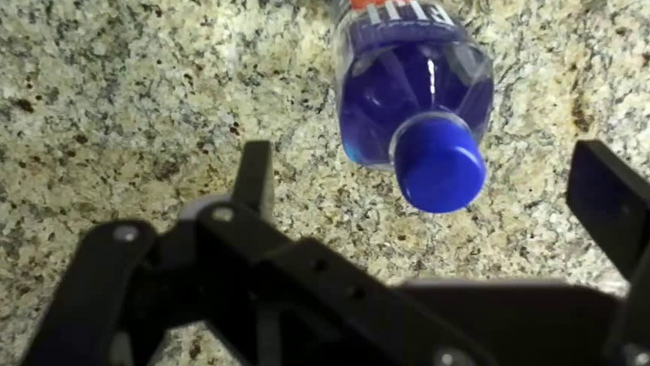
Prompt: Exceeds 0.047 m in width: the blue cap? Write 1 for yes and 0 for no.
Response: 0

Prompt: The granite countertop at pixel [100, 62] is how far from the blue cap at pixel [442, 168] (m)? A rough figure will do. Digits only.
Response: 0.26

